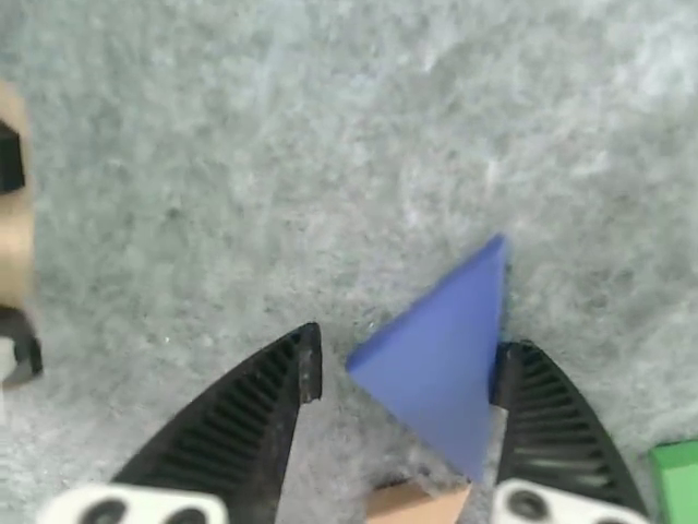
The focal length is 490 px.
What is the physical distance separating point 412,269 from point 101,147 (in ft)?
0.26

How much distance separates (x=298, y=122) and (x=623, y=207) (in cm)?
7.1

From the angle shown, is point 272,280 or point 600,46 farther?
point 272,280

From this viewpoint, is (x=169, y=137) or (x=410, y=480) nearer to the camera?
(x=169, y=137)

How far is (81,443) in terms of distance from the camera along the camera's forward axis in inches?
6.15

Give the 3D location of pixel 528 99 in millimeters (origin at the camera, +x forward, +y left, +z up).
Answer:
(97, -33, 32)

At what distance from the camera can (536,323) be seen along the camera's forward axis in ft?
0.38

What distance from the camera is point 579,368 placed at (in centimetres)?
12.0

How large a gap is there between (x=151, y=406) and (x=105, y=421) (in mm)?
18

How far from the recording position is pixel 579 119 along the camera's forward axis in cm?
9.7

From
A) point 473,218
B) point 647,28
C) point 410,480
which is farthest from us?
point 410,480

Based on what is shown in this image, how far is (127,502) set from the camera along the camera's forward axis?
0.236 feet

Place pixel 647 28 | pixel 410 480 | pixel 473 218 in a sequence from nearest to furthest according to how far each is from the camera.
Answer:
pixel 647 28 → pixel 473 218 → pixel 410 480

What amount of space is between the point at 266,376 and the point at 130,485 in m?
0.03

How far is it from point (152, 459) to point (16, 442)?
11.4cm

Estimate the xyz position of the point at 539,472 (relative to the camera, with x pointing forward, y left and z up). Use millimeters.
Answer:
(83, -30, -35)

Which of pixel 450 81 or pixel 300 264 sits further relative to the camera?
pixel 300 264

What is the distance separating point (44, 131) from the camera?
0.12 m

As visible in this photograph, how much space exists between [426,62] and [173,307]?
8.7 cm

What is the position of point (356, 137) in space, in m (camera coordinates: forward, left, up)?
(0.106, 0.001, 0.027)

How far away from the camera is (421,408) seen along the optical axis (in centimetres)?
12.5

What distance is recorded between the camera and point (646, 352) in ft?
0.38

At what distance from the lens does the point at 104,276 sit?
130mm
